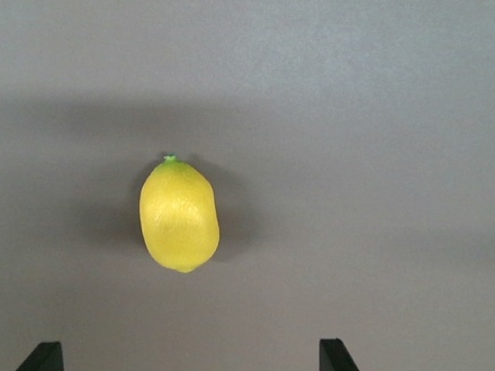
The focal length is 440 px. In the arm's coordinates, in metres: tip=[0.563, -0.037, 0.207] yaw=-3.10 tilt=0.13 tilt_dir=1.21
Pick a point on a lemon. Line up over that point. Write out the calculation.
Lemon: pixel (177, 207)
Going straight down, the gripper lands at: (216, 208)
Offset right in the image ≈ -0.028 m
Offset up in the image ≈ 0.008 m
Image right, in the arm's axes = (cos(yaw), sin(yaw)) = (cos(-3.10), sin(-3.10)) = (-0.999, -0.042)
Image up, in the arm's axes = (-sin(yaw), cos(yaw)) = (0.042, -0.999)
Move = offset right × image right + offset up × image up = -0.028 × (-0.999, -0.042) + 0.008 × (0.042, -0.999) = (0.028, -0.007) m
Goal = tip + move = (0.563, -0.037) + (0.028, -0.007) = (0.591, -0.044) m
Length of the move = √(0.028² + (-0.007)²) = 0.029 m
Already lined up (within 0.02 m)? 0.029 ≥ 0.02, so no
